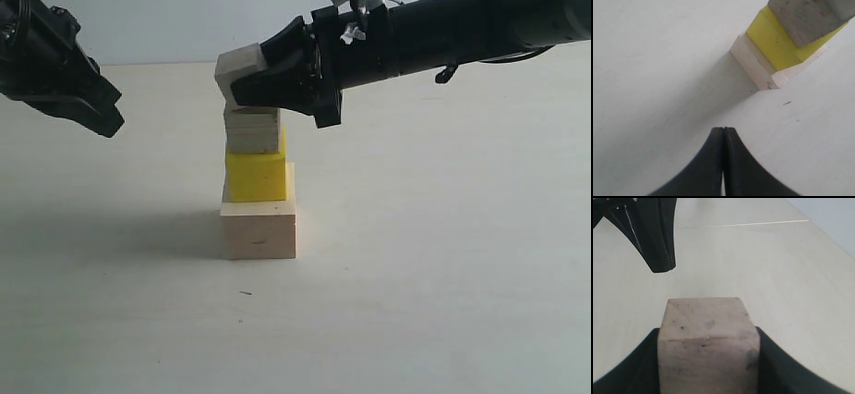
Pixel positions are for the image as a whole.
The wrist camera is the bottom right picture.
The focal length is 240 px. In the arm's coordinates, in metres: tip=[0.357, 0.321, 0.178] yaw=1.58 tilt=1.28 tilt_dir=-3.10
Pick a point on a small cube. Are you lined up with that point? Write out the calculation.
Small cube: pixel (708, 354)
Spot straight below the gripper: (706, 346)
Gap right in the picture ≈ 0.002 m
Gap up in the picture ≈ -0.022 m
Picture right, in the arm's axes = (cos(yaw), sin(yaw)) = (cos(1.58), sin(1.58)) = (-0.009, 1.000)
Picture up, in the arm's axes = (-sin(yaw), cos(yaw)) = (-1.000, -0.009)
Move = gap right · picture right + gap up · picture up = 0.002 · (-0.009, 1.000) + (-0.022) · (-1.000, -0.009) = (0.022, 0.002) m
Goal = tip + move = (0.357, 0.321) + (0.022, 0.002) = (0.379, 0.323) m
Distance to move = √(0.022² + 0.002²) = 0.022 m
Lined up (within 0.02 m)? 0.022 ≥ 0.02, so no
